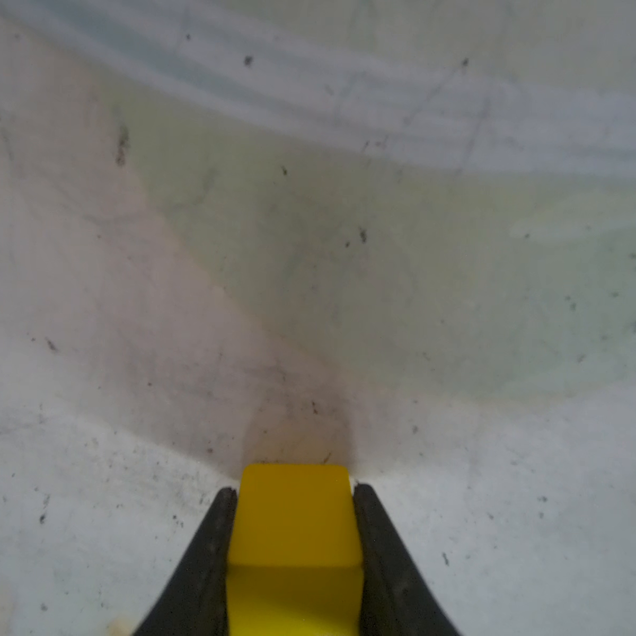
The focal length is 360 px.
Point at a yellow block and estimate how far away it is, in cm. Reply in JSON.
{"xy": [296, 575], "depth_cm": 7.1}
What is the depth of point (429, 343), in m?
0.093
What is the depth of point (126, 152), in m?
0.083
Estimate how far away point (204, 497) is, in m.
0.107
